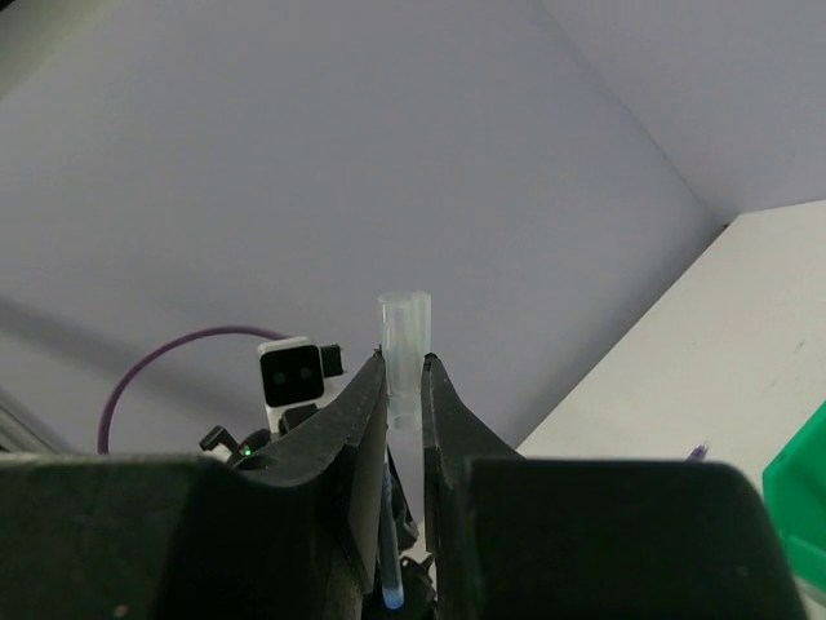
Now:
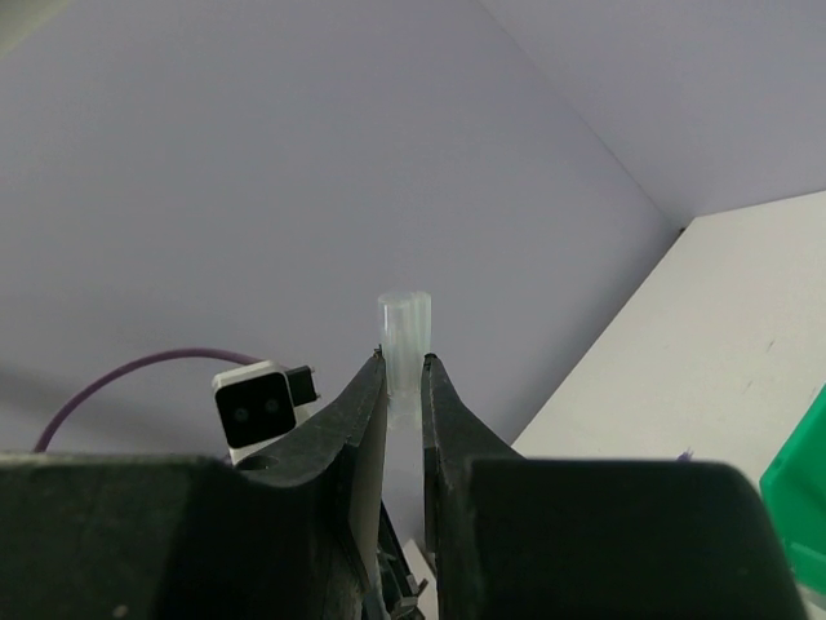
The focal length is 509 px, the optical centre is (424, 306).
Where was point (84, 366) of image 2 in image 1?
[139, 332]
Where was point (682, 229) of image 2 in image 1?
[725, 225]
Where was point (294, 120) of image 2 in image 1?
[339, 109]
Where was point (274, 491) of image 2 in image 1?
on the gripper
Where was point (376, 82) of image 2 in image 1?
[418, 72]
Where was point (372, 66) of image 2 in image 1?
[415, 57]
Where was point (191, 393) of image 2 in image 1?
[233, 363]
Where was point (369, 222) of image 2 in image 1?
[406, 209]
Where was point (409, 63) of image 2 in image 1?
[452, 54]
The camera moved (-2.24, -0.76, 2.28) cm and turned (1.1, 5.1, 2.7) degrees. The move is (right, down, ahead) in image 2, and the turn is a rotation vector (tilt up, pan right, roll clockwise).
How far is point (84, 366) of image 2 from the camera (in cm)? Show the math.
Same point in image 1: (139, 332)
Lens distortion: small
With the camera's turn undone = (139, 332) rotated by (-1.1, -5.1, -2.7) degrees = (78, 359)
Shift in y = 359 - 366 = -7 px, too small to triangulate
Depth ≈ 66.3 cm
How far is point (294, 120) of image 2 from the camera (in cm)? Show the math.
Same point in image 1: (339, 109)
Lens distortion: small
With the camera's turn undone = (339, 109) rotated by (-1.1, -5.1, -2.7) degrees = (283, 122)
Shift in x = 283 - 294 = -11 px
Pixels from centre = 283 - 424 = -141 px
Depth = (focal length * move right - pixels from centre * move ahead) / shift = (509 * (-2.24) - (-141) * 2.28) / (-11) = (-1140.16 - (-321.48)) / (-11) = -818.68 / (-11) = 74.4 cm
